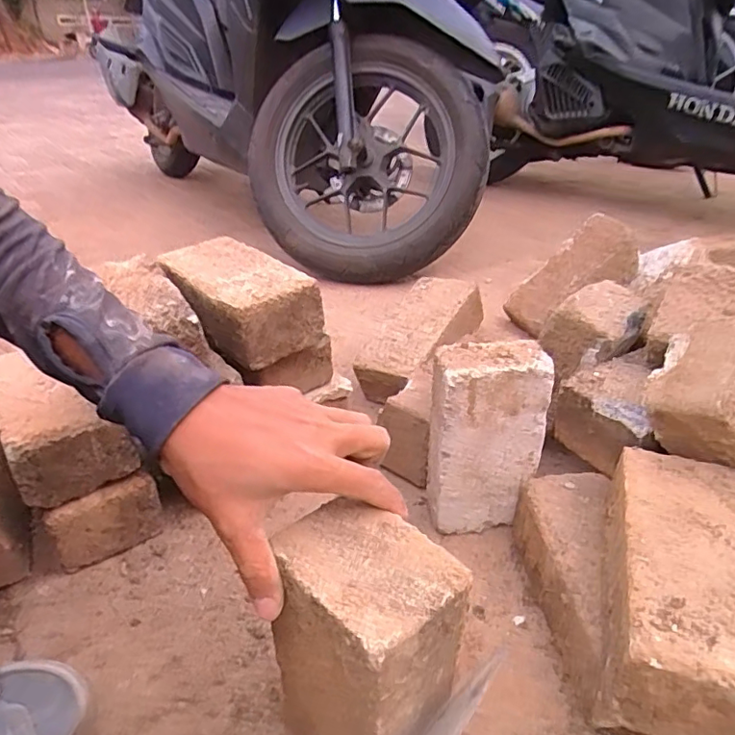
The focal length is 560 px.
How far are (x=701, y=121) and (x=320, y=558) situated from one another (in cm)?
150.7

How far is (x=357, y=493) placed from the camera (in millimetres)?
331

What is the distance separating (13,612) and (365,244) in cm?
90.0

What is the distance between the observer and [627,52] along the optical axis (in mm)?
1463

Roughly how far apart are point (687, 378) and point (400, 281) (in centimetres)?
83.2

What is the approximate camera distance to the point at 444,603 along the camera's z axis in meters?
0.291

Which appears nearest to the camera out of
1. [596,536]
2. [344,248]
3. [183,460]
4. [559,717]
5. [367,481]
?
[183,460]

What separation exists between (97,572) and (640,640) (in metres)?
0.512

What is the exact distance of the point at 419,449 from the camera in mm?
631

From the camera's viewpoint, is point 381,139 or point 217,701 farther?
point 381,139

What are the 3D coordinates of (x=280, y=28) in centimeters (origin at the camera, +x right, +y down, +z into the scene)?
(-18.4, -72.4, 123.1)

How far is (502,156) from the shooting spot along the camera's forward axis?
200.4cm

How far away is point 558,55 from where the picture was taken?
1.590m

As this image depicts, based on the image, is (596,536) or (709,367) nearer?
(709,367)

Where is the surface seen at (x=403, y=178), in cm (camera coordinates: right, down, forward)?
(8.3, -42.4, 126.8)

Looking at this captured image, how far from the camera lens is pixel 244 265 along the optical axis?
66.6cm

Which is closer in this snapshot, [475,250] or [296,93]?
[296,93]

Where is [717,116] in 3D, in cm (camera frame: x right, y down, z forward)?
(84.0, -60.0, 132.3)

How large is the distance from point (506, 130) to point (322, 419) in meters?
1.819

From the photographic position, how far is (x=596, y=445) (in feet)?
1.802

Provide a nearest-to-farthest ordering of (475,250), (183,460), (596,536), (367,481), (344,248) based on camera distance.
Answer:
(183,460)
(367,481)
(596,536)
(344,248)
(475,250)

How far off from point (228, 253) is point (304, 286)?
143mm

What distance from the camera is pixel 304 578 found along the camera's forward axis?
0.996ft
